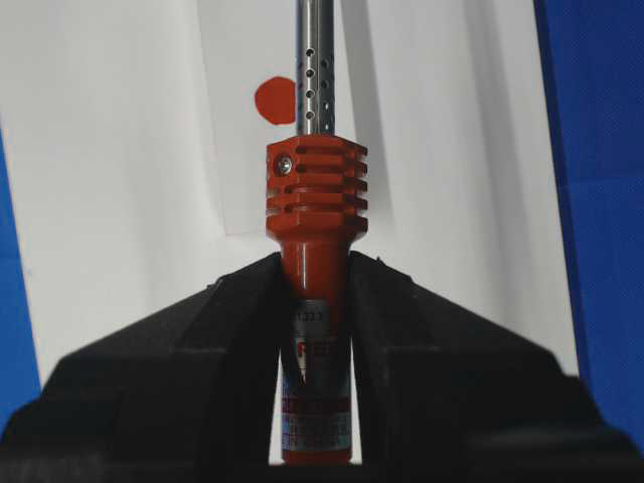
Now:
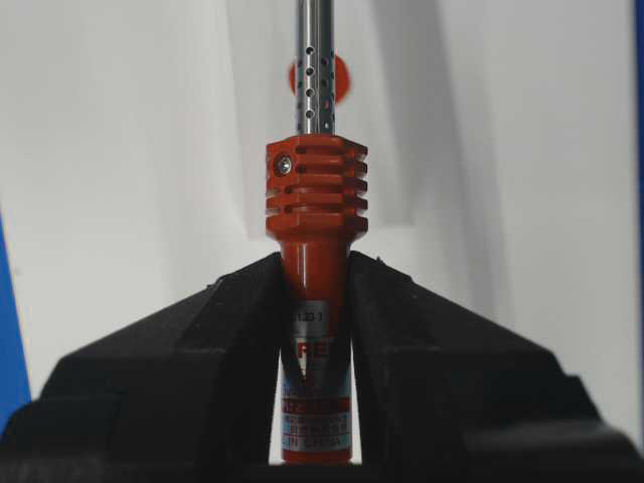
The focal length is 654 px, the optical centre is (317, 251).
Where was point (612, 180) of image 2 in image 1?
[536, 184]
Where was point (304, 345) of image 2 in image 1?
moved
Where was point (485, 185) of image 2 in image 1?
[428, 191]
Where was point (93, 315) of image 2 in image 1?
[94, 310]
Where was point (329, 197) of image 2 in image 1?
moved
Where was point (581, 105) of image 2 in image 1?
[505, 121]
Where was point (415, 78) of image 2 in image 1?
[364, 103]
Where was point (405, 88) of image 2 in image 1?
[355, 110]
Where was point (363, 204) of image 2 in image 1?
on the gripper
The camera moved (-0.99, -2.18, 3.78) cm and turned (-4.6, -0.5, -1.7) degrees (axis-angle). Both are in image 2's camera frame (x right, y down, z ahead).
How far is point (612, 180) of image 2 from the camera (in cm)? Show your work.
Same point in image 1: (536, 184)
Lens distortion: small
With the camera's turn undone = (536, 184) rotated by (4.6, 0.5, 1.7) degrees = (548, 137)
Parallax in x = 548 − 612 = -64 px
Pixels from centre = 548 − 317 = 231 px
Depth = (focal length × move right − pixels from centre × move ahead) / parallax = (654 × (-0.99) − 231 × 3.78) / (-64) = (-647.46 − 873.18) / (-64) = -1520.64 / (-64) = 23.8 cm
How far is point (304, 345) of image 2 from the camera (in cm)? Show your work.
Same point in image 1: it moved, so can't triangulate
Estimated depth ≈ 14.5 cm
